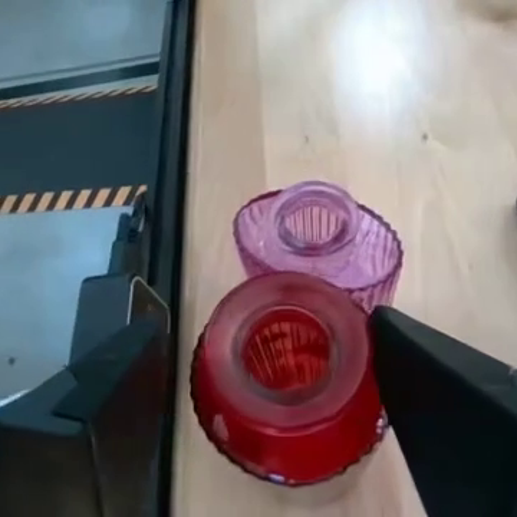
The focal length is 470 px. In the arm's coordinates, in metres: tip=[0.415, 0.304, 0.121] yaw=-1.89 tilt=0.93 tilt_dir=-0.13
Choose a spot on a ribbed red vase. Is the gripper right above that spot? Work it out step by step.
Ribbed red vase: pixel (287, 376)
Where the gripper would land: (269, 336)
Offset right in the image ≈ 0.004 m
Offset up in the image ≈ -0.012 m
Image right, in the arm's axes = (cos(yaw), sin(yaw)) = (cos(-1.89), sin(-1.89)) = (-0.314, -0.949)
Image up, in the arm's axes = (-sin(yaw), cos(yaw)) = (0.949, -0.314)
Move = offset right · image right + offset up · image up = 0.004 · (-0.314, -0.949) + (-0.012) · (0.949, -0.314) = (-0.013, 0.000) m
Target = tip + move = (0.415, 0.304) + (-0.013, 0.000) = (0.402, 0.304) m
Distance to move = √((-0.013)² + 0.000²) = 0.013 m
Lined up (within 0.02 m)? 0.013 < 0.02, so yes
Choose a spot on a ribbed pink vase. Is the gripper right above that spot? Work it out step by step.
Ribbed pink vase: pixel (316, 233)
Where the gripper would land: (269, 336)
Offset right in the image ≈ 0.012 m
Offset up in the image ≈ 0.056 m
Image right, in the arm's axes = (cos(yaw), sin(yaw)) = (cos(-1.89), sin(-1.89)) = (-0.314, -0.949)
Image up, in the arm's axes = (-sin(yaw), cos(yaw)) = (0.949, -0.314)
Move = offset right · image right + offset up · image up = 0.012 · (-0.314, -0.949) + 0.056 · (0.949, -0.314) = (0.049, -0.029) m
Target = tip + move = (0.415, 0.304) + (0.049, -0.029) = (0.464, 0.275) m
Distance to move = √(0.049² + (-0.029)²) = 0.057 m
Lined up (within 0.02 m)? 0.057 ≥ 0.02, so no
